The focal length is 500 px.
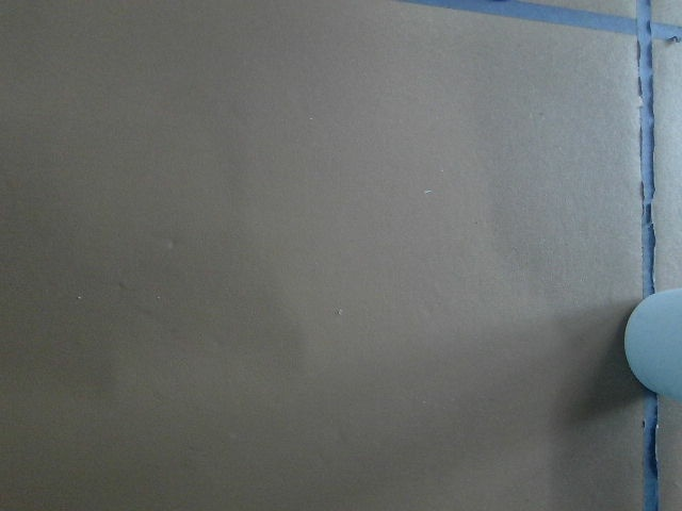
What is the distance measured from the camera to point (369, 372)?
24.8 centimetres

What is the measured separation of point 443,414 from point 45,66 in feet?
0.828

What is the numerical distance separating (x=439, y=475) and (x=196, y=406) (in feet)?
0.415

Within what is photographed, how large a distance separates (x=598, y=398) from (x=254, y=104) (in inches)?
9.49

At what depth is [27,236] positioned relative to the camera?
0.218 m

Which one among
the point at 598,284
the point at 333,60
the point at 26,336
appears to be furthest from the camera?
the point at 598,284

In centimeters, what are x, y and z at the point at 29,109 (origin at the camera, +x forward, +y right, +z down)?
(22.1, -14.0, -6.7)

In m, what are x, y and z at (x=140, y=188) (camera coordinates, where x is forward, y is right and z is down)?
(0.229, -0.093, -0.032)

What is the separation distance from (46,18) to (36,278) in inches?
4.66

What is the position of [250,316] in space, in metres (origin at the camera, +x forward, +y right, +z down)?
(0.237, -0.043, 0.028)

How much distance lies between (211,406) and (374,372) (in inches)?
3.15

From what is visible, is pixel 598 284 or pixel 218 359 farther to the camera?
pixel 598 284

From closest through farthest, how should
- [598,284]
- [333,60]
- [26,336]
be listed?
[26,336]
[333,60]
[598,284]

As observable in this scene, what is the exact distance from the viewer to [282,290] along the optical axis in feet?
0.791

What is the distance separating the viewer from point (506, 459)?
0.853 feet

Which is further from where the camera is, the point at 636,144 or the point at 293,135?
the point at 636,144

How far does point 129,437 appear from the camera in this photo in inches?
8.79

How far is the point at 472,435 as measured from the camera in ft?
0.843

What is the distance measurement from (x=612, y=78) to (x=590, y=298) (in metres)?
0.128

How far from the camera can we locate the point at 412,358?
9.95 inches

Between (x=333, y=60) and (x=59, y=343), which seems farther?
(x=333, y=60)

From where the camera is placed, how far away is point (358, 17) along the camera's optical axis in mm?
255

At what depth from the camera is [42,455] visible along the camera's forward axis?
0.215 meters
